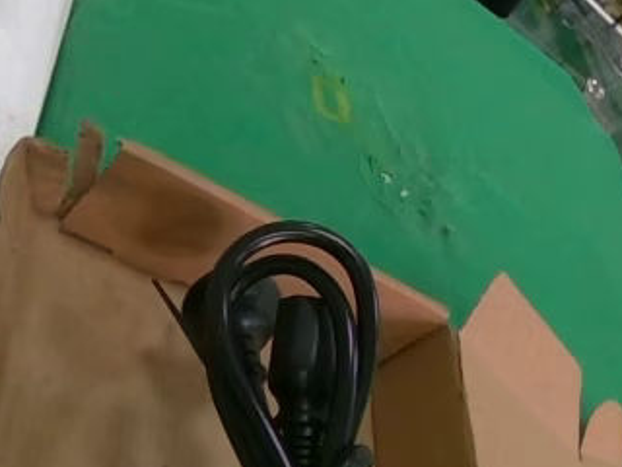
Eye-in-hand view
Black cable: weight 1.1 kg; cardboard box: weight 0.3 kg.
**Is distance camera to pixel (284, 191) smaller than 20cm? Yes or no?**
No

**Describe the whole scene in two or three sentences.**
An open brown cardboard box sits against a worn green surface with scuffs and a small yellow mark on it. A black cord with thick molded ends is looped up at the box. Part of something white shows in the top left corner, and some cluttered items show in the top right.

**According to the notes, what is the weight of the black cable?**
1.1 kg

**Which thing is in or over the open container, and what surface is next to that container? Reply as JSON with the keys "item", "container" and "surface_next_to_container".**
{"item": "black cable", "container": "cardboard box", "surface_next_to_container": "green surface"}

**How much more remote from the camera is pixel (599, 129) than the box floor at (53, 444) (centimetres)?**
Roughly 58.2cm

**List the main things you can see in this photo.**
Coiled black cable, open cardboard box, green surface

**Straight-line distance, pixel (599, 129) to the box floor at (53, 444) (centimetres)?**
Roughly 72.3cm

